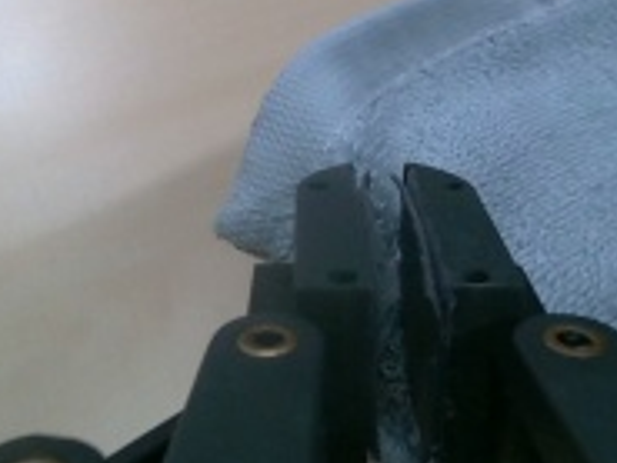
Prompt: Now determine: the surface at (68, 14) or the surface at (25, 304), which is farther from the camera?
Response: the surface at (68, 14)

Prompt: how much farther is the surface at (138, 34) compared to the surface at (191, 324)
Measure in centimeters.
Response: 9.4cm

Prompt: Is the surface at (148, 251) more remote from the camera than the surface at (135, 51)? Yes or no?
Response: no

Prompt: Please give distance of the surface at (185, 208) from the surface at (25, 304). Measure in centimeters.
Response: 6.6cm

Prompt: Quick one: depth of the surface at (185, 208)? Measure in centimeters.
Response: 26.5cm

